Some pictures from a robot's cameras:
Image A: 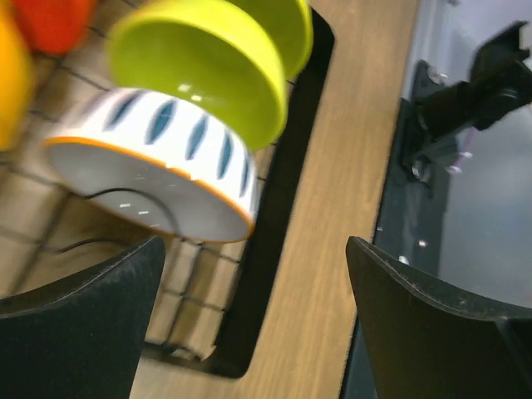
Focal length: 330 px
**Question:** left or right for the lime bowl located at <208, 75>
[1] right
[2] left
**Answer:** 2

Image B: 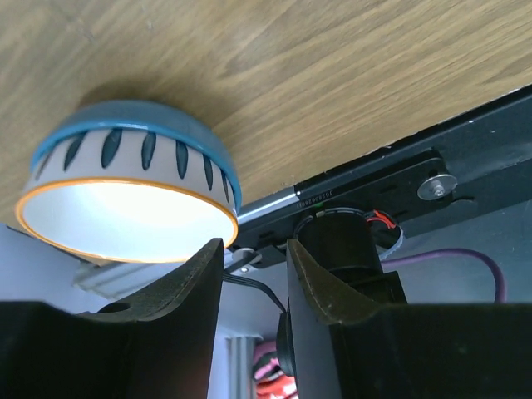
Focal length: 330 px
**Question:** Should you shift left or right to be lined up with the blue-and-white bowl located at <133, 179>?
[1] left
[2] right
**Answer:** 1

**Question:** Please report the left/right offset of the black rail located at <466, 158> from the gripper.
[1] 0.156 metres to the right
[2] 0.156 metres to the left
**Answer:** 1

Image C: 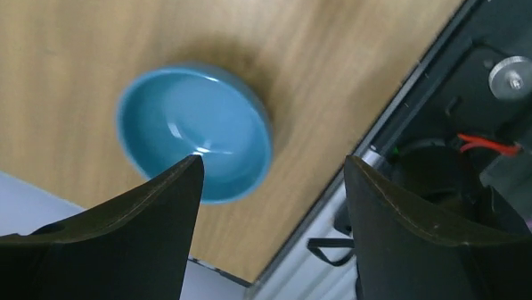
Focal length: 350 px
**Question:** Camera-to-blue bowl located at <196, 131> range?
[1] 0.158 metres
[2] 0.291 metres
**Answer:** 2

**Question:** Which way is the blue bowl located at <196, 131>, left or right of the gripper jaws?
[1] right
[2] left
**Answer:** 2

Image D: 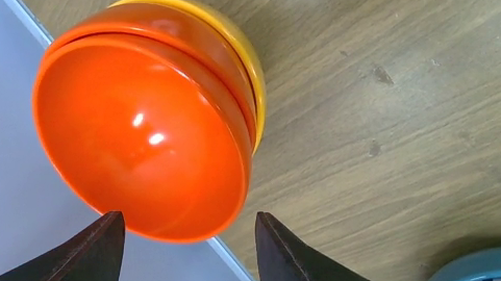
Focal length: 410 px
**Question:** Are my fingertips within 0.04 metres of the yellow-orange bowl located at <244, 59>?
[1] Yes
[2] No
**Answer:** 2

